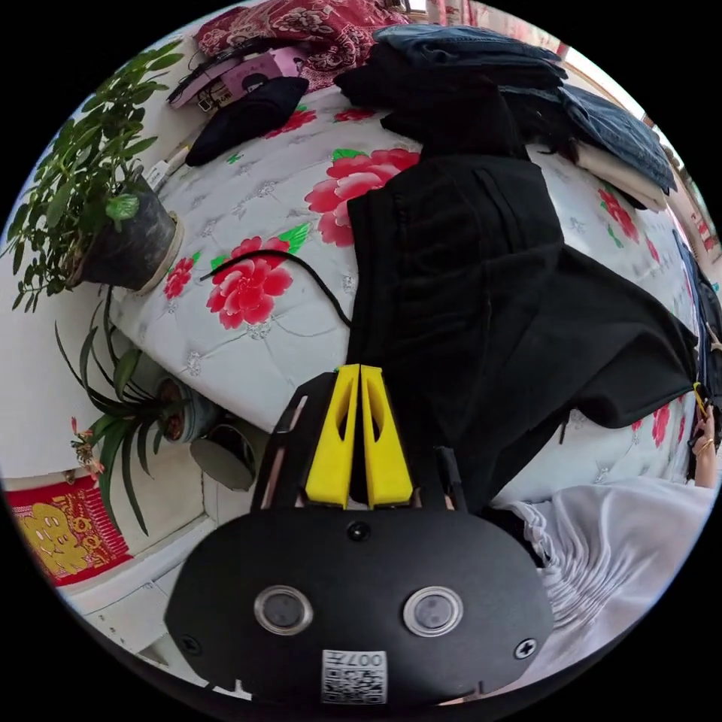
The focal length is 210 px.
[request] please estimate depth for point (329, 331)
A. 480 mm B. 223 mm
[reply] B
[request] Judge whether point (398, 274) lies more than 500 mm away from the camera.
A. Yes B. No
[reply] B
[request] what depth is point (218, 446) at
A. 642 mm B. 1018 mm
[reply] A
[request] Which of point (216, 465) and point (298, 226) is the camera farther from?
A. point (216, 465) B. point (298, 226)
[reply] A
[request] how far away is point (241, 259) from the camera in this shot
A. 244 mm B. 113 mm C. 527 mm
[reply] A
